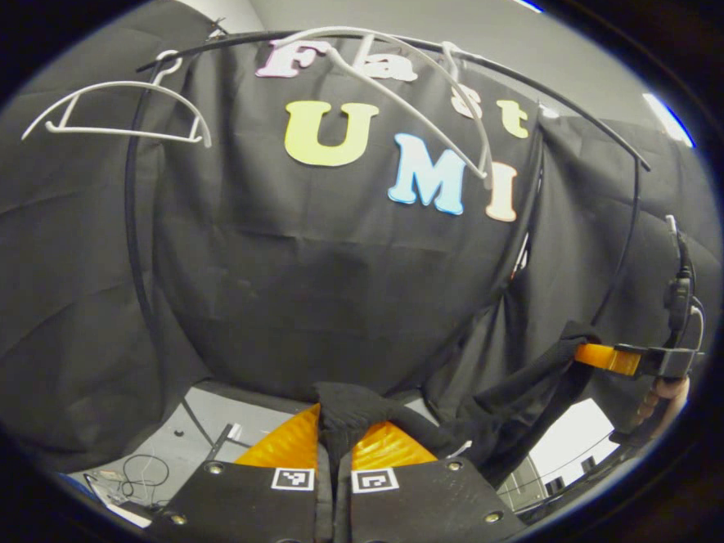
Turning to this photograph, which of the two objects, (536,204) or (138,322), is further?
(536,204)

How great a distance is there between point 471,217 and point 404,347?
0.662 meters

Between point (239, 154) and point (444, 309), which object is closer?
point (239, 154)

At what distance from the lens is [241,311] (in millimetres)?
874

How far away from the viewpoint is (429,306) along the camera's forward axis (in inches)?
39.32

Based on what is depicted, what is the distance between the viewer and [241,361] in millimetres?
957

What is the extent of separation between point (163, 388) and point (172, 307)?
0.413 meters

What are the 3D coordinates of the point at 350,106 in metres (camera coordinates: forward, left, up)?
(0.766, 0.021, 0.673)

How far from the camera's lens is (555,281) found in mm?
929

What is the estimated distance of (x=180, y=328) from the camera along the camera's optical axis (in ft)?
2.836

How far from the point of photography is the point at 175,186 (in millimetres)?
707

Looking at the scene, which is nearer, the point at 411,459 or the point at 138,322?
the point at 411,459

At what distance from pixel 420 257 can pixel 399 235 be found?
4.76 inches

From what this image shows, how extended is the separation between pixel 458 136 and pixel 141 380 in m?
1.673

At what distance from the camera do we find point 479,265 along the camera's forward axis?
1032mm

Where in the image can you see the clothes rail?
(523, 72)

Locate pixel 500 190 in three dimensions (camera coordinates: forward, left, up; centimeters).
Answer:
(97.7, -61.3, 39.7)

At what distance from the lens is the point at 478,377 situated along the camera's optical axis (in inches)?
43.71

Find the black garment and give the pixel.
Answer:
[375,409]
